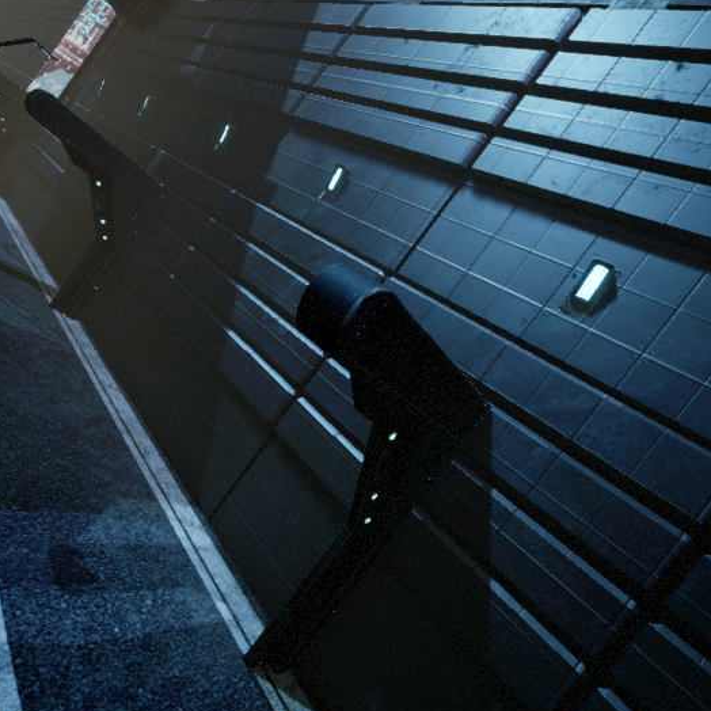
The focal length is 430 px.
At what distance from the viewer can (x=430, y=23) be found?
10298mm

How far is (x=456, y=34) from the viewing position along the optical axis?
32.0 ft

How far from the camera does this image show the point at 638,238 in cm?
632

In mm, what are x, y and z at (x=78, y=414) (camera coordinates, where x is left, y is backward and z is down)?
(5614, -8876, 1222)

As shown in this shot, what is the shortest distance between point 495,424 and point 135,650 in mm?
5362

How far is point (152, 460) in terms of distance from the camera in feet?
30.0

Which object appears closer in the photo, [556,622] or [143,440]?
[556,622]

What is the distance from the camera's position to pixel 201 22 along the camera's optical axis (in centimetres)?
1744

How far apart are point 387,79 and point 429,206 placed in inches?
155

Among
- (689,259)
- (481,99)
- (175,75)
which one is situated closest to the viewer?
(689,259)

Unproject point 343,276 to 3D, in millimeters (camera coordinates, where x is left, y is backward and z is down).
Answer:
(89, -3605, -639)

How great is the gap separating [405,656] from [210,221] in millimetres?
10924

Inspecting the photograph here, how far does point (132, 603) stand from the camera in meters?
5.56

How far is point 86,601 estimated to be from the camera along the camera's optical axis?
516 cm

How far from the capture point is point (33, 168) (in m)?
22.3

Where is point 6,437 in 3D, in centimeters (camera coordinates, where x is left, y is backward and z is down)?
(549, -689, 131)

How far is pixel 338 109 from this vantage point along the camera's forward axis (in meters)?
10.9

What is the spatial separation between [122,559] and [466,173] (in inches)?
341

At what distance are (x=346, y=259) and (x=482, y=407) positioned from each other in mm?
4312

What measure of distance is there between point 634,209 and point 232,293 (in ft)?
26.1

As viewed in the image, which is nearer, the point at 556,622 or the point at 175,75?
the point at 556,622

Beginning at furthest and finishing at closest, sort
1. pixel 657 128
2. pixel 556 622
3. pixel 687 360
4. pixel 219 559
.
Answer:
pixel 219 559
pixel 657 128
pixel 687 360
pixel 556 622

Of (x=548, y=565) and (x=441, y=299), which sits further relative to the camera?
(x=441, y=299)
